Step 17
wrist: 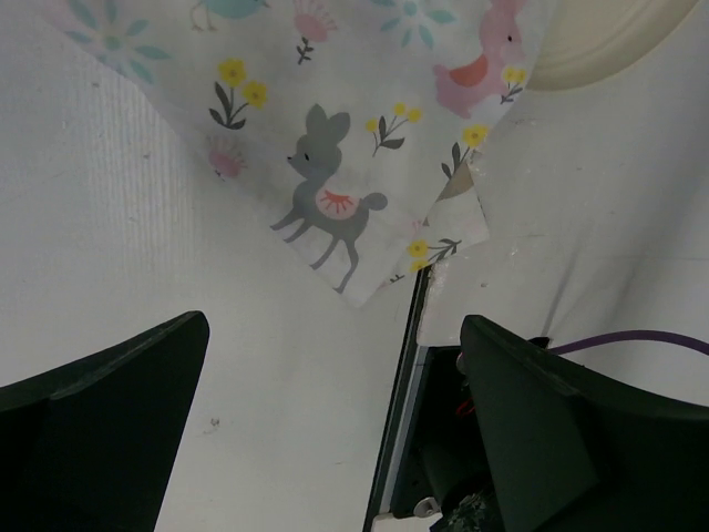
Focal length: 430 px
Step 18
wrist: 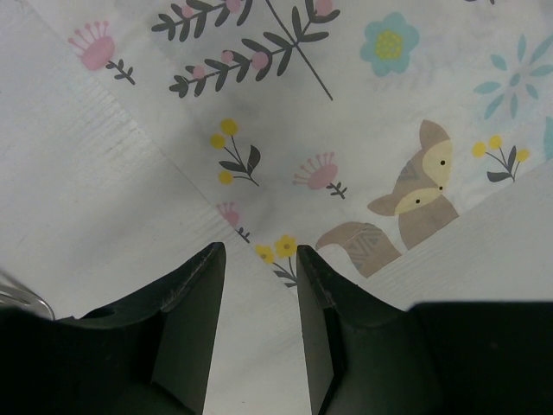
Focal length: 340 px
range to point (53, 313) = 19.6cm
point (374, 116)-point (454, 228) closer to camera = Point (374, 116)
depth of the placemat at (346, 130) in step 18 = 16.8cm
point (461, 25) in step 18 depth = 15.2cm
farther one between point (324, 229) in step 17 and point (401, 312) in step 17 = Point (401, 312) in step 17
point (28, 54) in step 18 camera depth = 14.1cm
